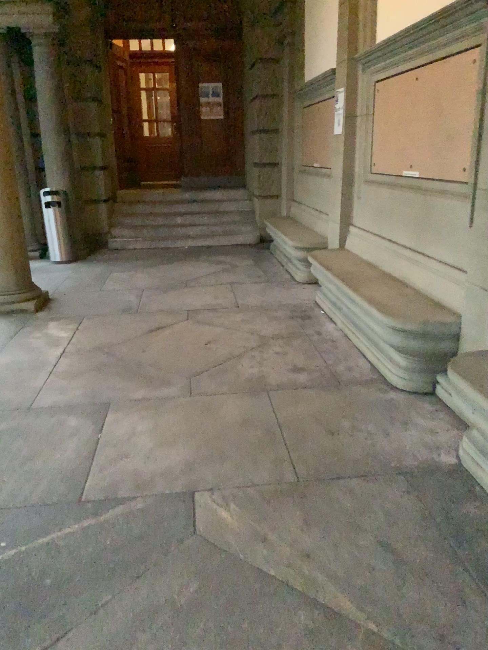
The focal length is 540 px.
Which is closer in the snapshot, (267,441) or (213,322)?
(267,441)

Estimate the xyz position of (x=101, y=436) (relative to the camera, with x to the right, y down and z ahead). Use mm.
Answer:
(-767, 646, 2932)

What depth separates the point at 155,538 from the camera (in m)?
2.15

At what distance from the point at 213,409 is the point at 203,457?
53 cm

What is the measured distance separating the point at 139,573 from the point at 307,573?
0.61 meters

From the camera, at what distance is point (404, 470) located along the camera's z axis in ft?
8.38

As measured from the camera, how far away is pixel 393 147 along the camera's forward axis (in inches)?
170

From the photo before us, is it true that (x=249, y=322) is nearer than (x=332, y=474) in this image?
No

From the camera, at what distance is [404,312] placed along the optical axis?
11.1 ft

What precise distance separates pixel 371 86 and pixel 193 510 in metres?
4.00

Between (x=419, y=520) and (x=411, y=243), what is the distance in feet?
7.60

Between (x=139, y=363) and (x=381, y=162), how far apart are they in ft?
8.61

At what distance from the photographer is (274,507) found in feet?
7.62

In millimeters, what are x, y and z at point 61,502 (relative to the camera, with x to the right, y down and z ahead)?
(-806, 819, 2393)

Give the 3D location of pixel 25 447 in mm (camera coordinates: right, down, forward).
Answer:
(-1152, 684, 2861)

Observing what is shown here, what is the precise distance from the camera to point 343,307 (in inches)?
174

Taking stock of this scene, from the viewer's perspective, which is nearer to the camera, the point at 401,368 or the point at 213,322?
the point at 401,368

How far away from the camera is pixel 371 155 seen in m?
4.85

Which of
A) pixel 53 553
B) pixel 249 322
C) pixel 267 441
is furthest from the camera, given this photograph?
pixel 249 322

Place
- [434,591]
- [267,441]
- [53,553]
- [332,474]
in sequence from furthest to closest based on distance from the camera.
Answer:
[267,441]
[332,474]
[53,553]
[434,591]

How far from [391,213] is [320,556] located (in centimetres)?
309

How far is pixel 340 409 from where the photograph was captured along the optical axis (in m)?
3.19

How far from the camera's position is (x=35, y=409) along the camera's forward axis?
329 centimetres
